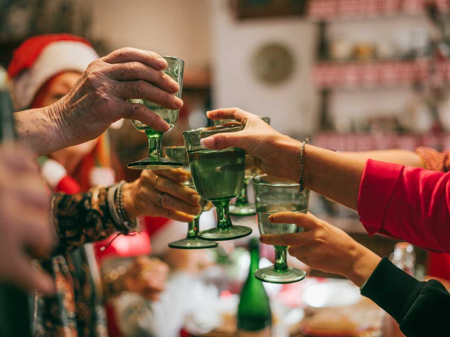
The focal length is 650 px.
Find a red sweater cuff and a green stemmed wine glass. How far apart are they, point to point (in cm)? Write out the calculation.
Red sweater cuff: pixel (375, 192), depth: about 89.8 cm
Green stemmed wine glass: pixel (218, 179), depth: about 85.0 cm
Gap in the image plane: about 21.9 cm
Depth gap = 89.8 - 85.0 = 4.8 cm
Distance = sqrt(gap in the image plane^2 + depth gap^2) = sqrt(21.9^2 + 4.8^2) = 22.4 cm
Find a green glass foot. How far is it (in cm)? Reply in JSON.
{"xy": [154, 164], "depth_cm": 89.0}
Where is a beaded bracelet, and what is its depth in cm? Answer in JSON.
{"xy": [302, 167], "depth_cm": 89.2}
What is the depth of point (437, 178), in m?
0.90
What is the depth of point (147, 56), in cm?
85.1
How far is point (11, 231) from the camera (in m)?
0.55
